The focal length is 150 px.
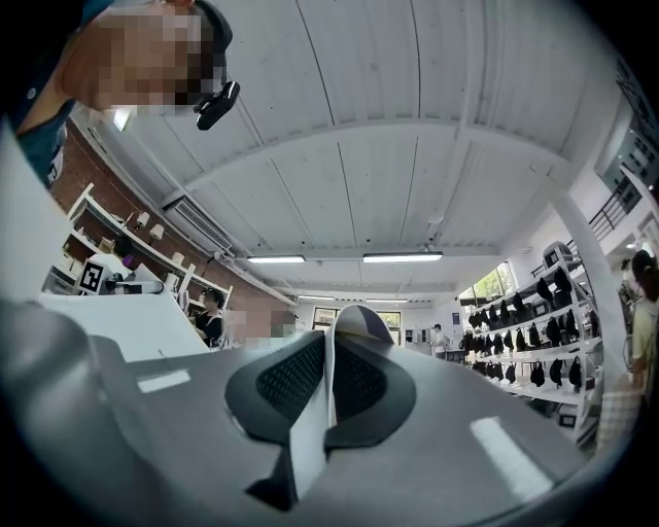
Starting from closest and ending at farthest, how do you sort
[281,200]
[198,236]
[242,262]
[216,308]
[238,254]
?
1. [216,308]
2. [281,200]
3. [198,236]
4. [238,254]
5. [242,262]

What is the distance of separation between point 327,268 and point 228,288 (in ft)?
8.955

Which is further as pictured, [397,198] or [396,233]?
[396,233]

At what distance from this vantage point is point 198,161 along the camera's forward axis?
4.839 ft

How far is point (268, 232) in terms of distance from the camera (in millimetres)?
2726

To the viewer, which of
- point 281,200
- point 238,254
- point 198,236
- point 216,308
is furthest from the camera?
point 238,254

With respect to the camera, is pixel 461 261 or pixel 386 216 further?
pixel 461 261

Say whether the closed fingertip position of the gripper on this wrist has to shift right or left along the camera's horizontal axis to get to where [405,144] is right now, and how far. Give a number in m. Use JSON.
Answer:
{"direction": "right", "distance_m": 0.737}

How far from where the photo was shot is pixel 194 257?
9.229 ft

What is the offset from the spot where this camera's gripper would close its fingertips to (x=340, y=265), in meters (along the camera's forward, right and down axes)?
(3.376, 0.289, 0.087)

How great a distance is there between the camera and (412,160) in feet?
4.275

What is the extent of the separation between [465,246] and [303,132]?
306.7cm

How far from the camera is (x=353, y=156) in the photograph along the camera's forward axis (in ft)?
4.600

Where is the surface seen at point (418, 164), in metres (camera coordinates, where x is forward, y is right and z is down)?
(1.324, 0.933, -0.974)

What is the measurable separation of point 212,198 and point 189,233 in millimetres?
1140

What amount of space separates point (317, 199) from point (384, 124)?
1.195m

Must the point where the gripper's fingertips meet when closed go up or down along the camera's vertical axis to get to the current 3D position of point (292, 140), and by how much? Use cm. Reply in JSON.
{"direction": "up", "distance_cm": 107.6}

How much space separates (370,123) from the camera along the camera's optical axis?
1001 millimetres

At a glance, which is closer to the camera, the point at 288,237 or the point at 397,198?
the point at 397,198

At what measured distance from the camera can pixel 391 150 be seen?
1.272m

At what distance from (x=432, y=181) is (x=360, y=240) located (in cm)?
141.7

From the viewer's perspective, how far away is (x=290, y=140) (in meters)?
1.157

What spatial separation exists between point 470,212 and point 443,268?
1707 mm

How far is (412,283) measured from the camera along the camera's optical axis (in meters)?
3.941

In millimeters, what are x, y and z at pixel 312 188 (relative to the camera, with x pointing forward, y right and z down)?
(1821, -188, -864)

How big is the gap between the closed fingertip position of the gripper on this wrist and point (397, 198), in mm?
2021

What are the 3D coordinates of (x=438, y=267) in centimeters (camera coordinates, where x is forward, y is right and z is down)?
(301.2, 243.0, 18.3)
